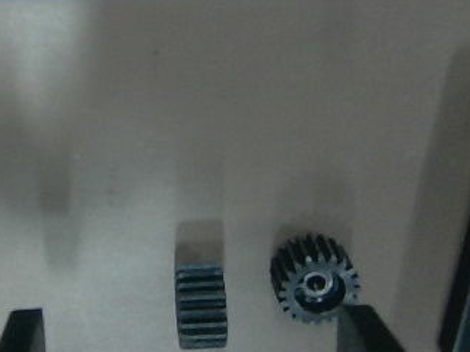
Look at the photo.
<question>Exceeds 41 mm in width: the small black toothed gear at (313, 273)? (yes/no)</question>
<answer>No</answer>
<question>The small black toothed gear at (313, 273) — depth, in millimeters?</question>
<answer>About 182 mm</answer>
